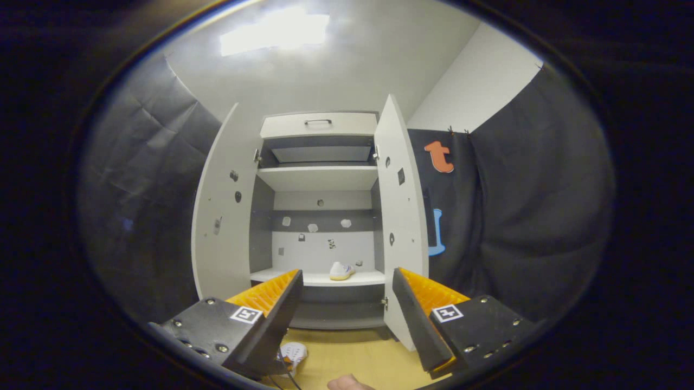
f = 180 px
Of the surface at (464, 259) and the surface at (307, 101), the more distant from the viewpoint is the surface at (307, 101).
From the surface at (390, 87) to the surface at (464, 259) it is 2.141 meters.
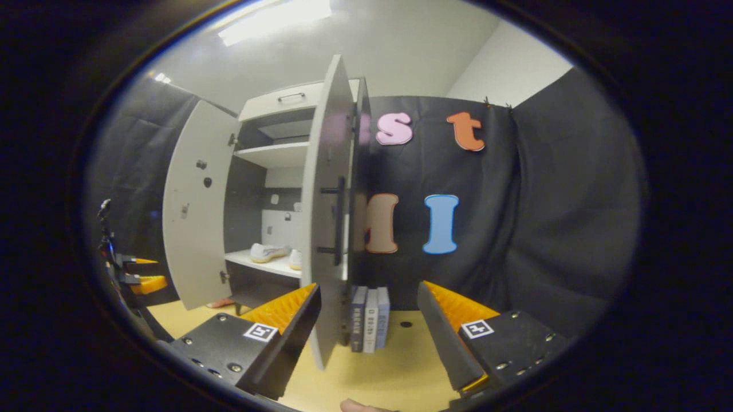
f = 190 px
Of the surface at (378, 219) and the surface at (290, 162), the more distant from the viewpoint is the surface at (378, 219).
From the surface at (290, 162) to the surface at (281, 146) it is 0.170 meters.
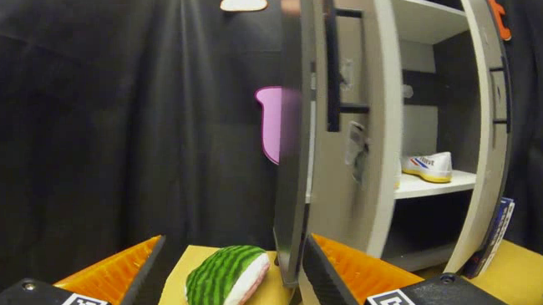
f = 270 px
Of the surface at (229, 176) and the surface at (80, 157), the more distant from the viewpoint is the surface at (229, 176).
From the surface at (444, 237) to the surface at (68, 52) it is 0.971 meters.
